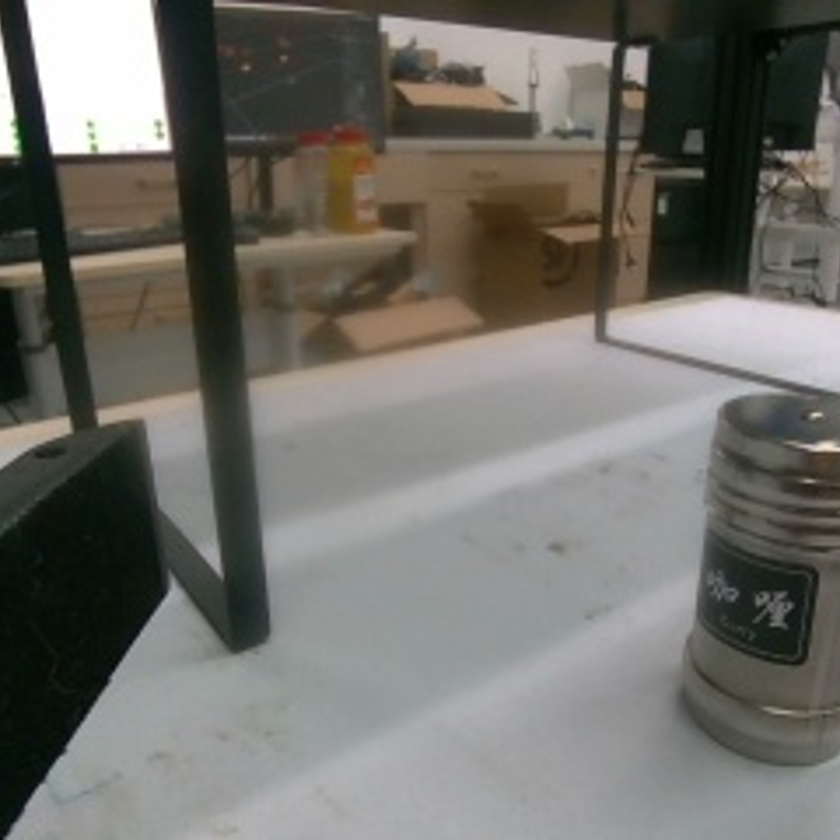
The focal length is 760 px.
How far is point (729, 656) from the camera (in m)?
0.176
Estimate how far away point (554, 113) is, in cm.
313.0
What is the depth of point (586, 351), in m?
0.543
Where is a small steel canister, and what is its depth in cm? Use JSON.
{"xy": [806, 470], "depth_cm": 15.4}
